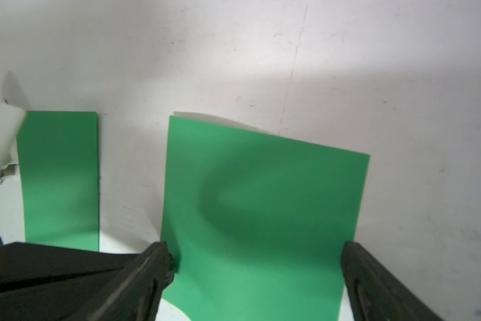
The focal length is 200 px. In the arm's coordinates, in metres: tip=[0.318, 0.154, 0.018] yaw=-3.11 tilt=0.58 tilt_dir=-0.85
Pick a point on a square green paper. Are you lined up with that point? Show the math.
Square green paper: pixel (263, 196)
Spot straight below the gripper: (265, 235)
Gap right in the image ≈ -0.001 m
Gap up in the image ≈ 0.020 m
Image right, in the arm's axes = (cos(yaw), sin(yaw)) = (cos(-3.11), sin(-3.11)) = (-1.000, -0.032)
Image up, in the arm's axes = (-sin(yaw), cos(yaw)) = (0.032, -1.000)
Move = gap right × image right + gap up × image up = -0.001 × (-1.000, -0.032) + 0.020 × (0.032, -1.000) = (0.002, -0.020) m
Target = tip + move = (0.318, 0.154) + (0.002, -0.020) = (0.320, 0.134) m
Distance to move = √(0.002² + (-0.020)²) = 0.02010 m
Lined up (within 0.02 m)? 0.02010 ≥ 0.02, so no
